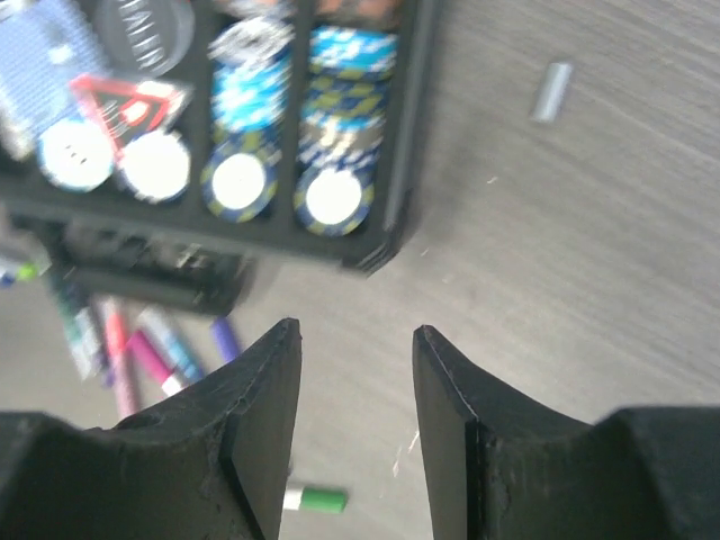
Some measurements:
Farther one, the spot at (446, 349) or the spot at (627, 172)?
the spot at (627, 172)

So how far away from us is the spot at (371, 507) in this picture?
0.339 m

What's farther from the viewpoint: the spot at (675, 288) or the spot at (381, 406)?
the spot at (381, 406)

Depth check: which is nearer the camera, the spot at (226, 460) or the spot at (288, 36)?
the spot at (226, 460)

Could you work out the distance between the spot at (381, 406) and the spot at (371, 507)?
0.078 m

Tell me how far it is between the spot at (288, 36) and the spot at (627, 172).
0.196 m

